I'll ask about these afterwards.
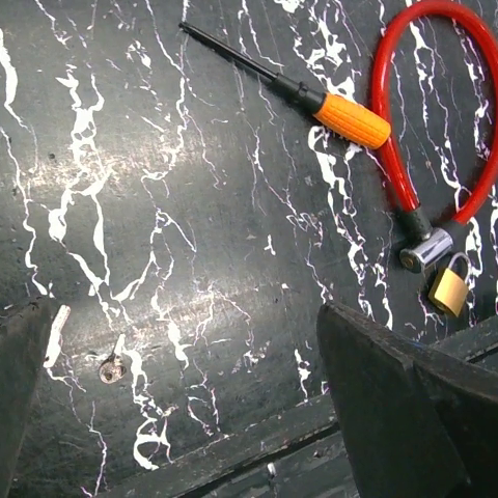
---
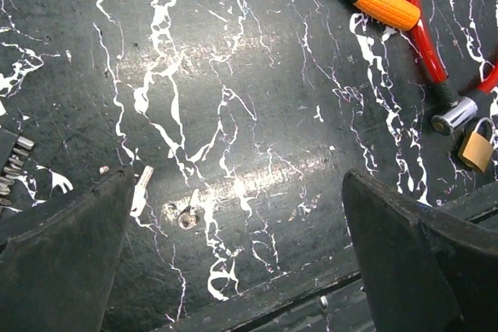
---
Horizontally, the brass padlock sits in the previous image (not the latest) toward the right.
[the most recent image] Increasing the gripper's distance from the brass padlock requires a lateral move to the left.
